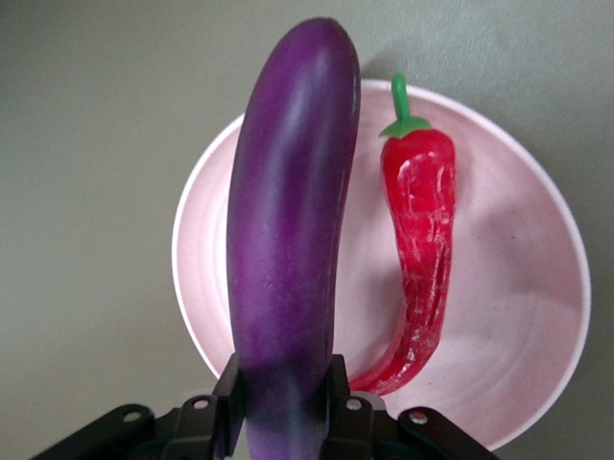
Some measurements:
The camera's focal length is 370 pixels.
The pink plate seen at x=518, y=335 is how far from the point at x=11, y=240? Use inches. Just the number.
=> 13.8
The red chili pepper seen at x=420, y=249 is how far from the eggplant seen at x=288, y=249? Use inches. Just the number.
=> 2.4
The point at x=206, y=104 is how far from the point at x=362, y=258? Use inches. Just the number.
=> 4.6
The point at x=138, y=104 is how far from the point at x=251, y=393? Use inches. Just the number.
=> 6.8
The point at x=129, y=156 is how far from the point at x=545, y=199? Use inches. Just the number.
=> 8.7
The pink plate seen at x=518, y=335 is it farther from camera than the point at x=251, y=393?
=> yes
